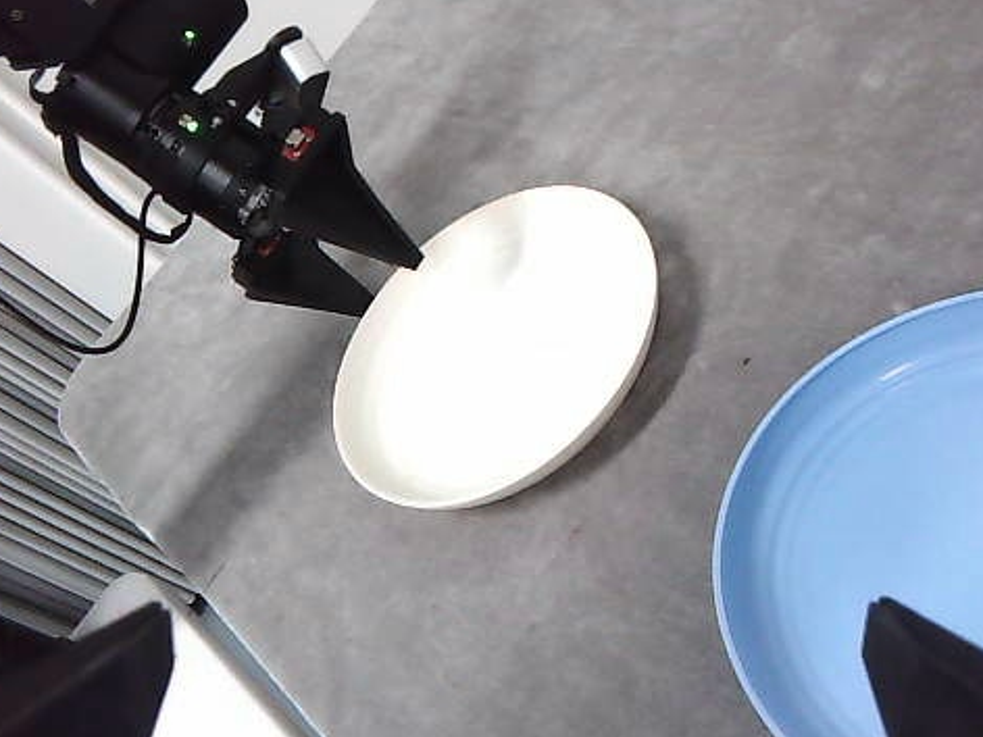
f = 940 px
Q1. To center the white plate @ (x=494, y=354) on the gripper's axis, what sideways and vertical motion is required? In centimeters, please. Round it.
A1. Go 1 cm left and 9 cm down.

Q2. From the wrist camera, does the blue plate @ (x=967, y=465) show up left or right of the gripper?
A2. It's right for the blue plate @ (x=967, y=465).

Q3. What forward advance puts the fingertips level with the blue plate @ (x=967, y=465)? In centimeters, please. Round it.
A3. The blue plate @ (x=967, y=465): 20 cm.

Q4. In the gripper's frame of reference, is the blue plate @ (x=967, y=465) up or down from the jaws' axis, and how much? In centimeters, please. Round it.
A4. It's 7 cm down.

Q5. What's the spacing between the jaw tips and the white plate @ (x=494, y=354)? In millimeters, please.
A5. Estimated at 390 mm.

